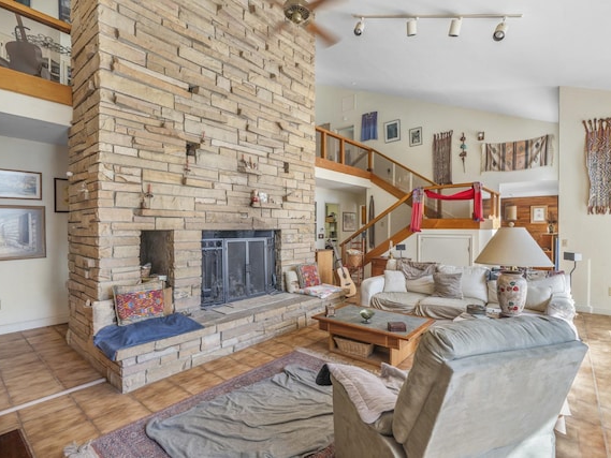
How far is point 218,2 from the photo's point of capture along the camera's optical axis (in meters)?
4.07

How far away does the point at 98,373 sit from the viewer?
3.05 m

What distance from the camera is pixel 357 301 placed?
542 centimetres

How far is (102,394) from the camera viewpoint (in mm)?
2698

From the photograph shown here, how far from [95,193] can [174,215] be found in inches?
30.3

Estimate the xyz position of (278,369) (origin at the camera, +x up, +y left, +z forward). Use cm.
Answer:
(-134, 25, 305)

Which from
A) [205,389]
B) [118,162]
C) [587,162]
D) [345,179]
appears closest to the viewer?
[205,389]

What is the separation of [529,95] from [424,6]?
125 inches

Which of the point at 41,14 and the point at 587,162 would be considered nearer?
the point at 41,14

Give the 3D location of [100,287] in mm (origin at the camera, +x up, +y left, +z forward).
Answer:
(-573, 1985, 3173)

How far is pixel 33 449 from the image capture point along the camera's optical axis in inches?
80.0

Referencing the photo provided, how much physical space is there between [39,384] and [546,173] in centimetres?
860

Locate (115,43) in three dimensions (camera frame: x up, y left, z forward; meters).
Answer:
(1.84, 1.87, 3.23)

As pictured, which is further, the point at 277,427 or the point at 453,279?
the point at 453,279

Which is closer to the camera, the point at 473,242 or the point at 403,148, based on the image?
the point at 473,242

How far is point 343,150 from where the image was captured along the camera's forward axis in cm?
741

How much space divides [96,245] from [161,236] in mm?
789

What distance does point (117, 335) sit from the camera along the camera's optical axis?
2.98 m

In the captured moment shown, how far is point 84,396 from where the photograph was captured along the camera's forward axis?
105 inches

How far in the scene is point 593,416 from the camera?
7.36ft

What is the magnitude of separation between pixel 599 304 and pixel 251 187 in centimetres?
562

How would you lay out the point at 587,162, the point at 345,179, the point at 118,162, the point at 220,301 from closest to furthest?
the point at 118,162 → the point at 220,301 → the point at 587,162 → the point at 345,179

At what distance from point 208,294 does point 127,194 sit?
1.51 m
